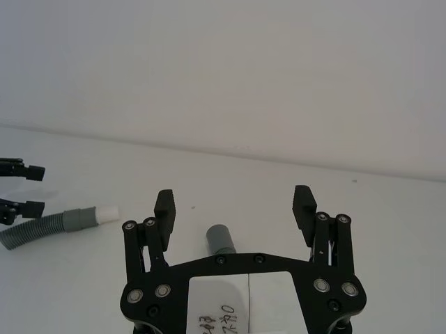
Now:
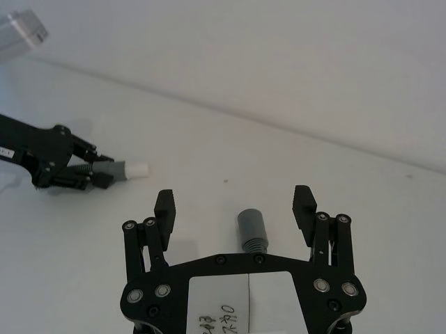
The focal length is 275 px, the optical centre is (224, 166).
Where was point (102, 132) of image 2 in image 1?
[69, 186]
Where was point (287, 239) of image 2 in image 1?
[255, 250]
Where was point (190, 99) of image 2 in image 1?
[150, 145]
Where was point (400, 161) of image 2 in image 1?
[342, 168]
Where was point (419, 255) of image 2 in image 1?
[370, 241]
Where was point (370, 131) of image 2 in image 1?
[311, 146]
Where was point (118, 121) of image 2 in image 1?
[83, 174]
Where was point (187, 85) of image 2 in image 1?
[146, 133]
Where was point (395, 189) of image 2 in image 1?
[342, 191]
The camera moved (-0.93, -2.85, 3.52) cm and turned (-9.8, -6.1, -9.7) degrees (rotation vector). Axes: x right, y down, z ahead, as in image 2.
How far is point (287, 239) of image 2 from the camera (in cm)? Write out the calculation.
In image 1: (255, 250)
Lens distortion: small
Corrected for the turn = (255, 250) rotated by (9.8, 6.1, 9.7) degrees = (273, 208)
Shift in y = 208 - 239 = -31 px
Pixels from centre = 208 - 166 = 42 px
Depth = (focal length * move down - pixels from centre * move ahead) / shift = (275 * (-2.85) - 42 * 3.52) / (-31) = (-783.75 - 147.84) / (-31) = -931.59 / (-31) = 30.1 cm
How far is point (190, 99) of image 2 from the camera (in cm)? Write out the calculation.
In image 1: (150, 145)
Lens distortion: small
Corrected for the turn = (150, 145) rotated by (9.8, 6.1, 9.7) degrees = (187, 88)
Shift in y = 88 - 99 = -11 px
Pixels from centre = 88 - 166 = -78 px
Depth = (focal length * move down - pixels from centre * move ahead) / shift = (275 * (-2.85) - (-78) * 3.52) / (-11) = (-783.75 - (-274.56)) / (-11) = -509.19 / (-11) = 46.3 cm
